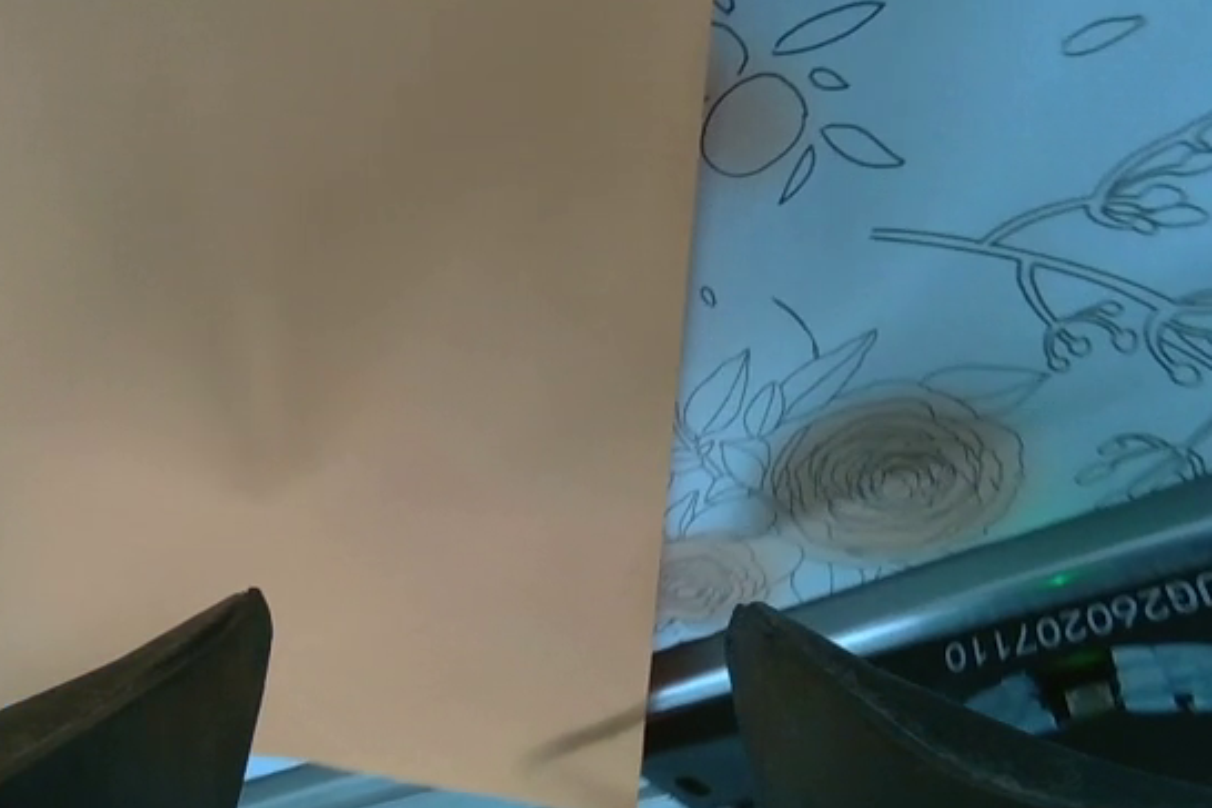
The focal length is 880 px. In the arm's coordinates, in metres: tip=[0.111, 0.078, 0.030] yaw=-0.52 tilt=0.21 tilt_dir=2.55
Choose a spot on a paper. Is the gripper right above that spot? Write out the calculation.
Paper: pixel (276, 285)
Going straight down, the gripper lands at: (522, 520)
Gap right in the picture ≈ -0.038 m
Gap up in the picture ≈ 0.047 m
Picture right, in the arm's axes = (cos(yaw), sin(yaw)) = (cos(-0.52), sin(-0.52)) = (0.868, -0.497)
Picture up, in the arm's axes = (-sin(yaw), cos(yaw)) = (0.497, 0.868)
Move = gap right * picture right + gap up * picture up = -0.038 * (0.868, -0.497) + 0.047 * (0.497, 0.868) = (-0.010, 0.060) m
New position = tip + move = (0.111, 0.078) + (-0.010, 0.060) = (0.101, 0.138) m
Distance to move = sqrt((-0.010)^2 + 0.060^2) = 0.061 m
Lined up (within 0.02 m)? 0.061 >= 0.02, so no
